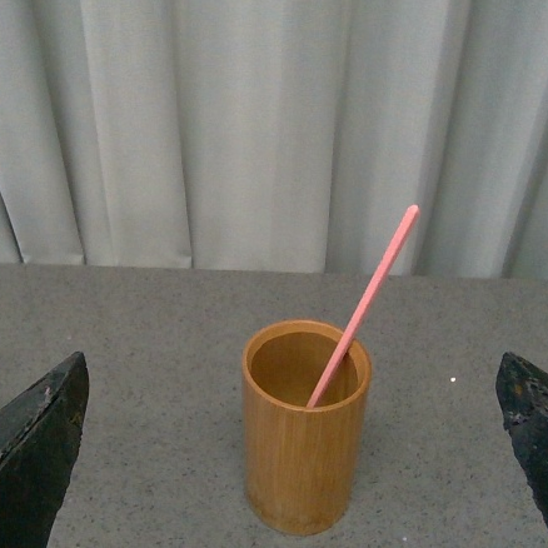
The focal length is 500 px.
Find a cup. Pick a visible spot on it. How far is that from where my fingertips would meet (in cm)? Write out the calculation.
Where the fingertips would meet: at (281, 365), depth ≈ 10.0 cm
Cup: at (300, 448), depth ≈ 29.8 cm
Ahead = object depth - fingertip depth = 29.8 - 10.0 = 19.8 cm
Right of the fingertips ≈ 2.8 cm
Down from the fingertips ≈ 9.5 cm
Distance = √(ahead² + right² + down²) = √(19.8² + 2.8² + 9.5²) = 22.1 cm
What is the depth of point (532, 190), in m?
0.608
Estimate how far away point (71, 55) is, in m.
0.533
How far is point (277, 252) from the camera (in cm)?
61.8
